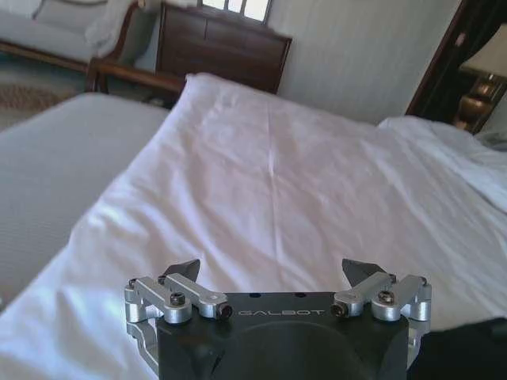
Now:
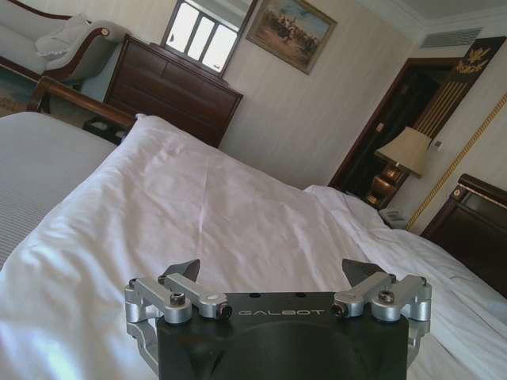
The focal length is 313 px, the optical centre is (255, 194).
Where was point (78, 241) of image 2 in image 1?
[141, 198]
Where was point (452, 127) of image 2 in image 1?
out of view
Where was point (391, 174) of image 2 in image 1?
[484, 90]
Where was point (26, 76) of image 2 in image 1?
[83, 68]
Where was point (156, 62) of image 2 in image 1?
[196, 25]
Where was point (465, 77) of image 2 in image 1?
out of view
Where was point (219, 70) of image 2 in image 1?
[261, 18]
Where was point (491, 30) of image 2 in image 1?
out of view
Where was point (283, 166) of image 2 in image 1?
[347, 109]
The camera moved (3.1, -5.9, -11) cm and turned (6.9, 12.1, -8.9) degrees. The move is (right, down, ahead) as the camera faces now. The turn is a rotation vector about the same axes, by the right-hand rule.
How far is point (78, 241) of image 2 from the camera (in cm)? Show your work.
Same point in image 1: (141, 198)
Lens distortion: small
Without the rotation = (141, 198) rotated by (-6.9, -12.1, 8.9) degrees = (56, 213)
Disparity in y = 213 - 241 = -28 px
Pixels from centre = 213 - 194 = 19 px
Depth = (focal length * move down - pixels from centre * move ahead) / disparity = (313 * (-5.9) - 19 * (-11)) / (-28) = (-1846.7 - (-209)) / (-28) = -1637.7 / (-28) = 58.5 cm
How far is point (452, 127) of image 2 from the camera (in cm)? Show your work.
Same point in image 1: out of view, so can't triangulate
Depth ~ 255.8 cm
